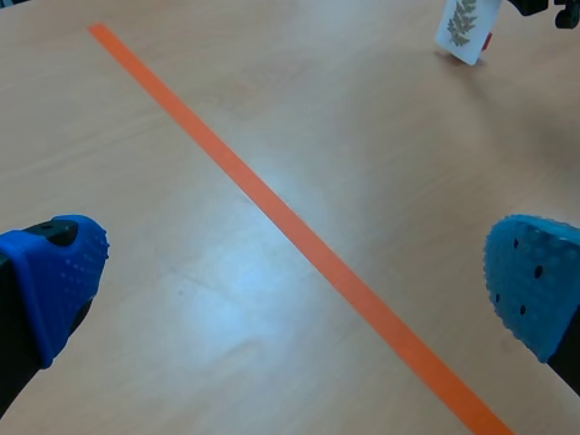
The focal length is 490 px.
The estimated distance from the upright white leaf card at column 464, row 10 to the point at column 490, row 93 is 87 millimeters.
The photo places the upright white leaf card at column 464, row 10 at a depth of 499 millimeters.
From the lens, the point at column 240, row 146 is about 430 millimeters away.
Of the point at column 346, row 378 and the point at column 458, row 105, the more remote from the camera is the point at column 458, row 105.
